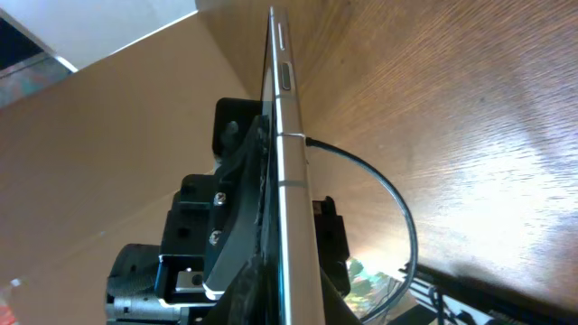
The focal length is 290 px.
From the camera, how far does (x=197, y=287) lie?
0.483 feet

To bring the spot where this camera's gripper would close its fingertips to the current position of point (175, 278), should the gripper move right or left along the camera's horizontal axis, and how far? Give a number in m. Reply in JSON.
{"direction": "left", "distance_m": 0.060}

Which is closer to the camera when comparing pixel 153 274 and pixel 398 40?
pixel 153 274

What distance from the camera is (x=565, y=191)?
18.5 centimetres

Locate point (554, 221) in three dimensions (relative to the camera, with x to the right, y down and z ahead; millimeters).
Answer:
(187, 42, 203)

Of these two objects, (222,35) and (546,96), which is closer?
(546,96)

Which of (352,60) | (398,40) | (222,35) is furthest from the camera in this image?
(222,35)

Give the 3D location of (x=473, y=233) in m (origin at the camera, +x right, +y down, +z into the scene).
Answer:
(0.183, 0.070, 0.285)

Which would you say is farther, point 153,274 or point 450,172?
point 450,172

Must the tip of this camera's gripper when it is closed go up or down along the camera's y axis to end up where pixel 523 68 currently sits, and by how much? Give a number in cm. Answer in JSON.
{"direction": "up", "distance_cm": 8.9}

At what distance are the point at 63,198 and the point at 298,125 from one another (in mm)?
876

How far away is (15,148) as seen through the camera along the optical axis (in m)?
0.737

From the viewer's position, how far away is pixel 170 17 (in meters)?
0.792

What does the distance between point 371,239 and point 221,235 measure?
490 mm

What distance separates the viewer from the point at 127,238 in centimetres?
76.5

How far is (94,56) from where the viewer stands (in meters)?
0.770

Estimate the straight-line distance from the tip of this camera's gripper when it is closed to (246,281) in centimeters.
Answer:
2.5

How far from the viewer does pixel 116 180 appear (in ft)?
2.526

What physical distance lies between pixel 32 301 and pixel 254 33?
0.818m

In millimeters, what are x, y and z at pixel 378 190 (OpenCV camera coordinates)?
(132, 42, 420)

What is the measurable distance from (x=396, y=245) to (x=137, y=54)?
2.635ft

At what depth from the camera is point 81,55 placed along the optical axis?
74.0cm

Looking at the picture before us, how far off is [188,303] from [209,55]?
0.804m

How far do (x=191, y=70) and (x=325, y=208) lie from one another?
0.756m

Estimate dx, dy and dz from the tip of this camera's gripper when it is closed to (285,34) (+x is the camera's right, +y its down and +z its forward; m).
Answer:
(0.000, -0.084, 0.019)

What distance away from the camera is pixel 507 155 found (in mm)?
208

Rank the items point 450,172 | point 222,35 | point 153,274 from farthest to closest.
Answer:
point 222,35
point 450,172
point 153,274
